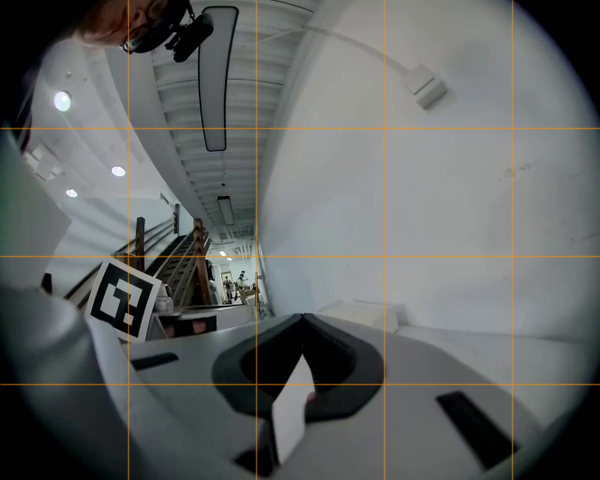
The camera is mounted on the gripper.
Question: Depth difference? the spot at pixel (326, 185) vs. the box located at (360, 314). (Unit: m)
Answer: 0.26 metres

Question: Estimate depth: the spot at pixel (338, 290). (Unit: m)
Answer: 0.67 metres

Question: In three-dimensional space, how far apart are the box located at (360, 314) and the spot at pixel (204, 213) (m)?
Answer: 3.58 metres

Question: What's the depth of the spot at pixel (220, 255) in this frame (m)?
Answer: 4.28 metres

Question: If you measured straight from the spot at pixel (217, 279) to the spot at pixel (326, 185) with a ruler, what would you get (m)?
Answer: 4.69 metres

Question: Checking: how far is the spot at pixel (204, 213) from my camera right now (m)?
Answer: 2.87 metres

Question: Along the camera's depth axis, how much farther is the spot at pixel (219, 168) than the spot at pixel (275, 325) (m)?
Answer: 1.76 metres

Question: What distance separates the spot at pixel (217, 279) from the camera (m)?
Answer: 4.07 metres

